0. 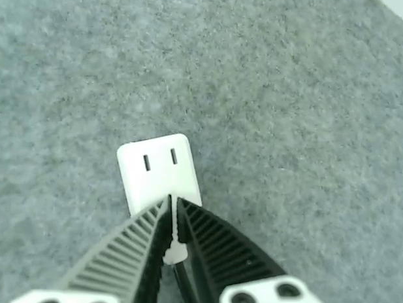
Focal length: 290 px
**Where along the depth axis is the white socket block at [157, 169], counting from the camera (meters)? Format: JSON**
{"result_m": 0.143}

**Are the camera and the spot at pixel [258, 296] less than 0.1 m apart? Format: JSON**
{"result": true}

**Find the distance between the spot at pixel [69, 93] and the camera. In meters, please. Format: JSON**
{"result_m": 0.144}

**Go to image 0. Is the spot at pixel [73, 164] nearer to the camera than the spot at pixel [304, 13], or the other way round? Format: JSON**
{"result": "spot at pixel [73, 164]"}

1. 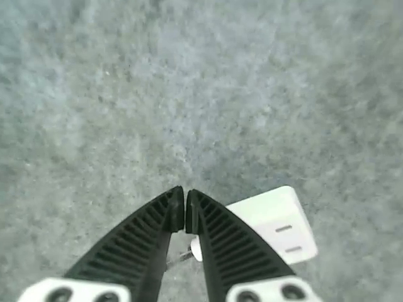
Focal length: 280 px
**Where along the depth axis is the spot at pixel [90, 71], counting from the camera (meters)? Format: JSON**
{"result_m": 0.123}

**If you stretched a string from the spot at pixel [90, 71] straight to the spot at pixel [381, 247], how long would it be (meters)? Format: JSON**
{"result_m": 0.170}

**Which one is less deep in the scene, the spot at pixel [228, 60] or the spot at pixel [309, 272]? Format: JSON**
{"result": "spot at pixel [228, 60]"}

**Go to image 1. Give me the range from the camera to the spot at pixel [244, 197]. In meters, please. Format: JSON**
{"result_m": 0.142}

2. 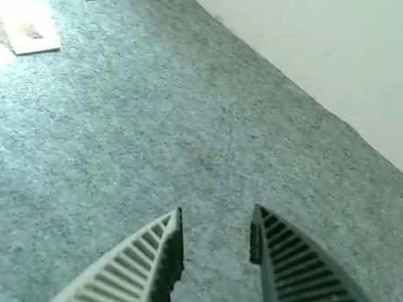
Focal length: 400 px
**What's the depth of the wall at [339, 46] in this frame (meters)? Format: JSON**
{"result_m": 0.403}

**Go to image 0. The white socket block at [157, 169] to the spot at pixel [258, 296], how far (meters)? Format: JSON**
{"result_m": 0.084}

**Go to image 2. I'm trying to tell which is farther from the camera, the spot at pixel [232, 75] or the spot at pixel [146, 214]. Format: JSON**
{"result": "spot at pixel [232, 75]"}

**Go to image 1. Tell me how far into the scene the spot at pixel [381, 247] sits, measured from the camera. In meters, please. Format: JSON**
{"result_m": 0.153}

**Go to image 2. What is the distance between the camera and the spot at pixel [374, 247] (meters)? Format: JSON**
{"result_m": 0.319}

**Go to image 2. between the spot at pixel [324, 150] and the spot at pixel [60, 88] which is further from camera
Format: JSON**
{"result": "spot at pixel [324, 150]"}

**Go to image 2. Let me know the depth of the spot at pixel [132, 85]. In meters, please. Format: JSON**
{"result_m": 0.336}

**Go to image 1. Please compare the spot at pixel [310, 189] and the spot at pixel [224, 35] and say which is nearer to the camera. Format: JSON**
{"result": "spot at pixel [224, 35]"}

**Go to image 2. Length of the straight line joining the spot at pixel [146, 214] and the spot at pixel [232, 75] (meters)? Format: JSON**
{"result_m": 0.204}

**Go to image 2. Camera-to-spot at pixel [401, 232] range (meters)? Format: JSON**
{"result_m": 0.346}

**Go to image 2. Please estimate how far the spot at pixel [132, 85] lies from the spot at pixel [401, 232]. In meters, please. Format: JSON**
{"result_m": 0.269}

